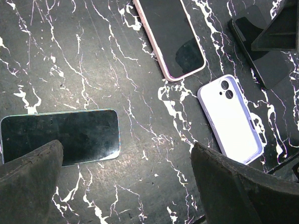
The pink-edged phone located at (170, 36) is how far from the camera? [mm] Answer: 326
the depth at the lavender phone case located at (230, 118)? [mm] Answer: 363
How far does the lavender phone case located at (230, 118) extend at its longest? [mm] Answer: 155
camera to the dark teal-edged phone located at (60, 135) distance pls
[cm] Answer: 27.6
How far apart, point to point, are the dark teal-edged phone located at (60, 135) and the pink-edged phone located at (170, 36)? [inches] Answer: 8.5
